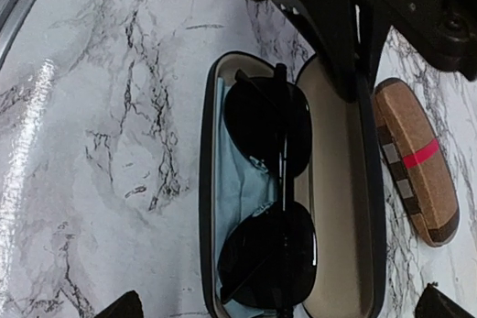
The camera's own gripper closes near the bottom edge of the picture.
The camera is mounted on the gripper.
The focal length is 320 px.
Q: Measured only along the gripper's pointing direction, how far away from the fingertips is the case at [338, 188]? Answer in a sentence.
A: Counting only the direction the gripper points, the case at [338, 188] is ahead of the jaw tips by 3.2 inches.
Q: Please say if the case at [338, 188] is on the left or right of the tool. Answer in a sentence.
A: From the hand's current position, the case at [338, 188] is to the right.
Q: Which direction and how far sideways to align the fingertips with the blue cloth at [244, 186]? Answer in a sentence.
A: The left-right offset of the blue cloth at [244, 186] with respect to the end effector is 0.7 inches left.
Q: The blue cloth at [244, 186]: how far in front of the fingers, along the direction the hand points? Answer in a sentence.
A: The blue cloth at [244, 186] lies ahead of the gripper tips, along the gripper axis, by 3.4 inches.
